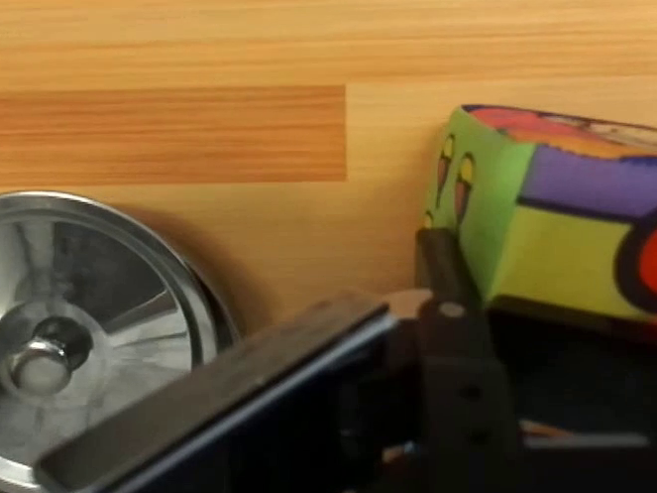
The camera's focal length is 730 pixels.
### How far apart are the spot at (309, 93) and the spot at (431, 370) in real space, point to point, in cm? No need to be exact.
14

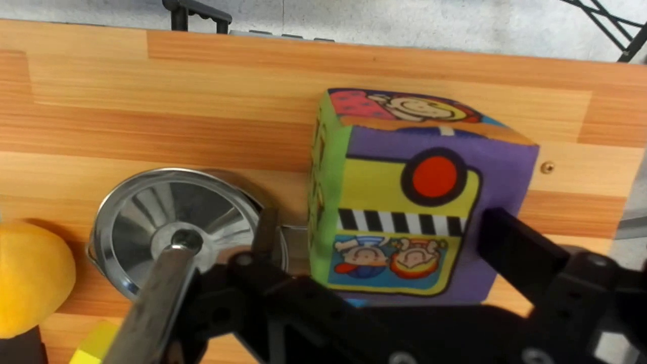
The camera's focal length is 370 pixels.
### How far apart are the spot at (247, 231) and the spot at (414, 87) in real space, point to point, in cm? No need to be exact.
13

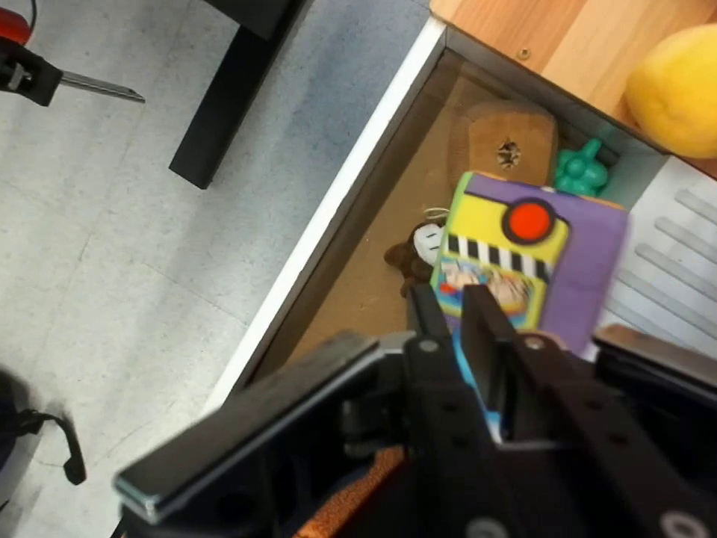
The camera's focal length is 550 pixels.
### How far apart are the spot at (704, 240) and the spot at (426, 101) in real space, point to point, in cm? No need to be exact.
20

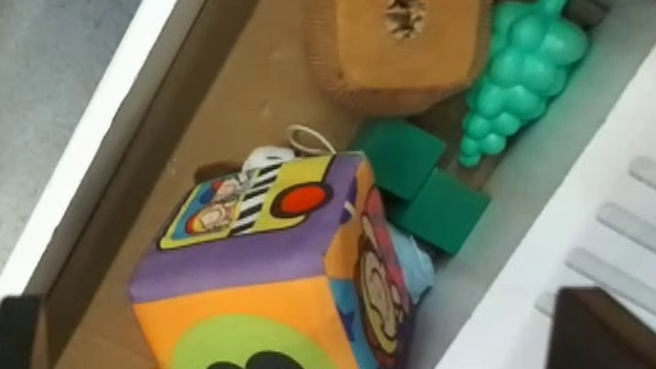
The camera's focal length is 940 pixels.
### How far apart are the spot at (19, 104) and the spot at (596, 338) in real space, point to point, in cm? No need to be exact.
88

